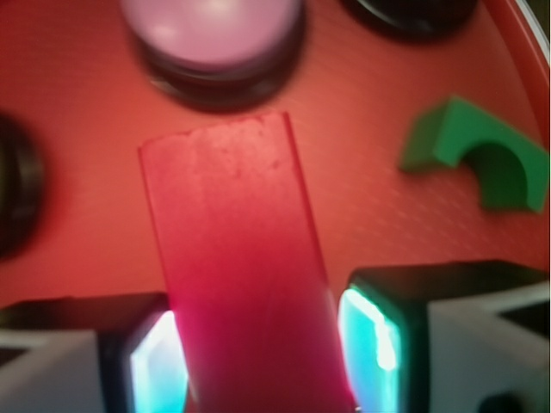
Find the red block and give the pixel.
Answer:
[240,268]

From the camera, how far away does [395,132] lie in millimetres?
141

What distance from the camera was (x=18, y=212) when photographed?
12.5cm

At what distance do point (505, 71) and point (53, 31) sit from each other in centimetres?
24.8

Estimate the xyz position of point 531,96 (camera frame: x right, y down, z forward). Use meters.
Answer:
(0.151, -0.064, 0.140)

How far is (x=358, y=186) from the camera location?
5.54 inches

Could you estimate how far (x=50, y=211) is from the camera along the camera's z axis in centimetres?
13.9

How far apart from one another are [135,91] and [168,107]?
0.062ft

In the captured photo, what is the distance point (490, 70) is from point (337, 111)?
0.090 meters

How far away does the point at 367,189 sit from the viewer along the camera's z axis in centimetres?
14.1

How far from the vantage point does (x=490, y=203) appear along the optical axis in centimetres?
13.7

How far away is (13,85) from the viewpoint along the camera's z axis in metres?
0.140

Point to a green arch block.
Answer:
(477, 150)

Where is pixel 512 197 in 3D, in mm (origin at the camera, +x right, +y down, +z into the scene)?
(119, -6, 125)

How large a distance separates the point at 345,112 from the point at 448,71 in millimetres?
61

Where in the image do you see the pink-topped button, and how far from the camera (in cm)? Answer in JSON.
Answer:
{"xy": [210, 31], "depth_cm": 10.5}

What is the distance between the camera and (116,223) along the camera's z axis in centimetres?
14.0
